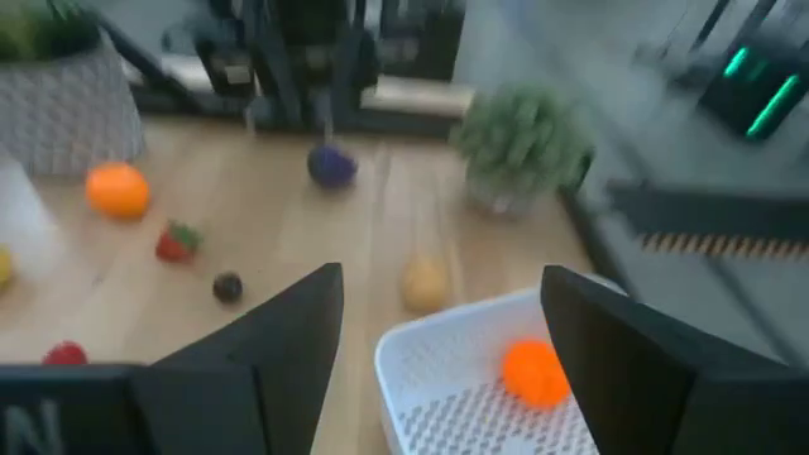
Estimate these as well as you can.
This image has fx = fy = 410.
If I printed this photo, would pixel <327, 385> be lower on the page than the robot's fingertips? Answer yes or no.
yes

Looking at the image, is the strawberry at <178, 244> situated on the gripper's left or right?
left

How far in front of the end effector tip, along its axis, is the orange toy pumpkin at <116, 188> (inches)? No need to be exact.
11 in

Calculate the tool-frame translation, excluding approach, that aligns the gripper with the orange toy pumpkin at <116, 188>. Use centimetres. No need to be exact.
29 cm to the left and 5 cm down

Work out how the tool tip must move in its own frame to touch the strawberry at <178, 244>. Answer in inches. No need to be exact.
9 in to the left, 4 in down and 10 in forward

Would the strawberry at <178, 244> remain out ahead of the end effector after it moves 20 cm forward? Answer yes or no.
yes

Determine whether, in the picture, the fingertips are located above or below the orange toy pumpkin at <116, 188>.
below

